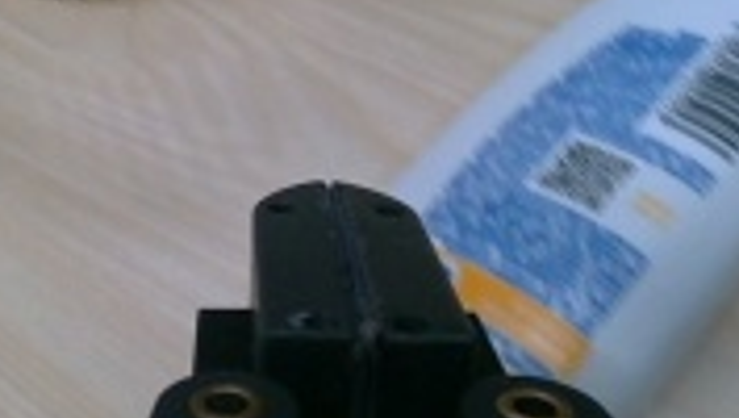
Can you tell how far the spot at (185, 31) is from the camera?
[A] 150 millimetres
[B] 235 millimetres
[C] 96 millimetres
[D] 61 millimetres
B
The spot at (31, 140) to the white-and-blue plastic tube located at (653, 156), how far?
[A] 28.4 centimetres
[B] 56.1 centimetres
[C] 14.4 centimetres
C
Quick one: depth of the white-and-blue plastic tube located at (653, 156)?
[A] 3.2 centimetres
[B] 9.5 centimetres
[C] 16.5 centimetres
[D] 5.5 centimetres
C
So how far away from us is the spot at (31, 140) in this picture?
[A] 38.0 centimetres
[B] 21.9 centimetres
B
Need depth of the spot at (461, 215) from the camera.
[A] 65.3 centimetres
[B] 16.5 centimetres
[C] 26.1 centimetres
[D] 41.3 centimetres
B
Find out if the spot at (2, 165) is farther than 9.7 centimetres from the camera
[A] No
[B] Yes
B
